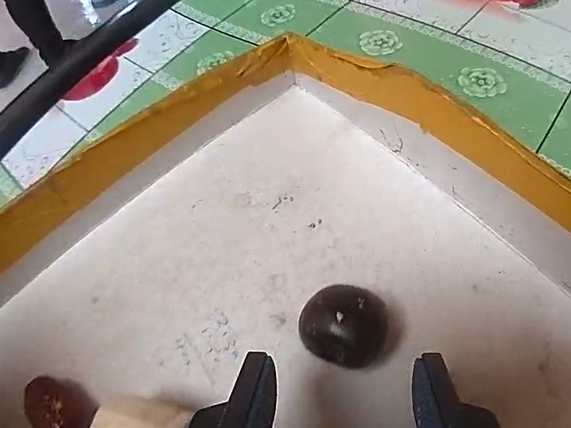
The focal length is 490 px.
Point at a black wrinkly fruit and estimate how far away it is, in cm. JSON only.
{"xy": [340, 321], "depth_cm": 14.0}
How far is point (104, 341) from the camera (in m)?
0.165
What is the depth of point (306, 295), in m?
0.168
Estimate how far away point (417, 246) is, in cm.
17.3
